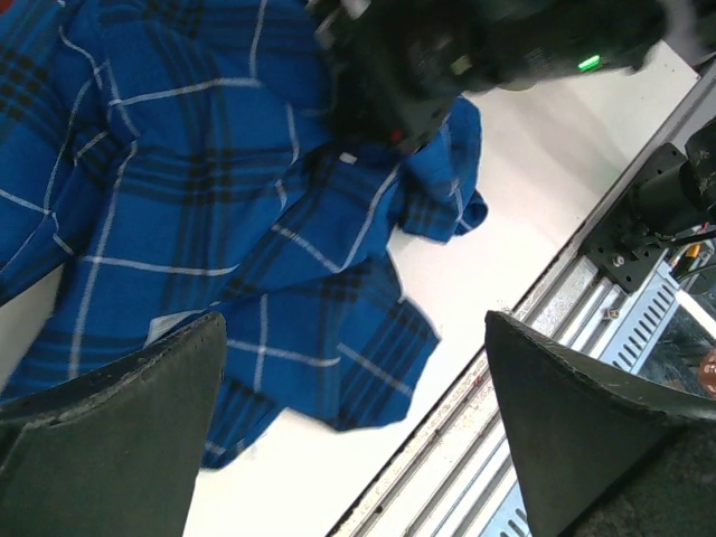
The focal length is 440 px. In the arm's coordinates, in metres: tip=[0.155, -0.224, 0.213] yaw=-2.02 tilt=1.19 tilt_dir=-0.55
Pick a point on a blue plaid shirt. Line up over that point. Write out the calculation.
Blue plaid shirt: at (175, 168)
Spot straight below the gripper: (298, 365)
Error right in the image ≈ -0.090 m
Error up in the image ≈ 0.122 m
Image right, in the arm's axes = (cos(yaw), sin(yaw)) = (cos(-2.02), sin(-2.02)) = (-0.434, -0.901)
Image up, in the arm's axes = (-sin(yaw), cos(yaw)) = (0.901, -0.434)
Move = error right × image right + error up × image up = -0.090 × (-0.434, -0.901) + 0.122 × (0.901, -0.434) = (0.149, 0.028) m
New position = tip + move = (0.155, -0.224) + (0.149, 0.028) = (0.304, -0.196) m
Length of the move = √(0.149² + 0.028²) = 0.152 m
Lined up already (within 0.02 m)? 0.152 ≥ 0.02, so no
